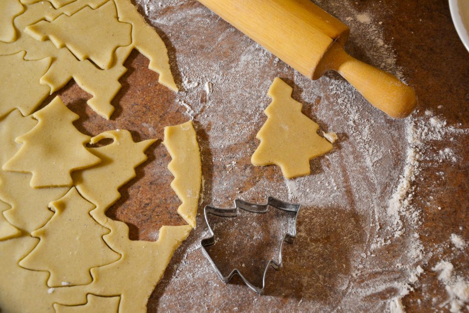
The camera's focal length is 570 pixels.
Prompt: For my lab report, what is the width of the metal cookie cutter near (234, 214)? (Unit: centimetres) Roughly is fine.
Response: 7

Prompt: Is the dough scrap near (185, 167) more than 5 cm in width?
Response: No

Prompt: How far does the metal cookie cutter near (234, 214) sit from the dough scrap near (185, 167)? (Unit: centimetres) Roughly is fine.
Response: 5

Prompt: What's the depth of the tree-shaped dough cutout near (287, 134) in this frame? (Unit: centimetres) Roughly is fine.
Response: 44

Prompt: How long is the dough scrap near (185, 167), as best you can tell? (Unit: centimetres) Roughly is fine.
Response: 8

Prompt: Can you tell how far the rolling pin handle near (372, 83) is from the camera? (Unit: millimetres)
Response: 422

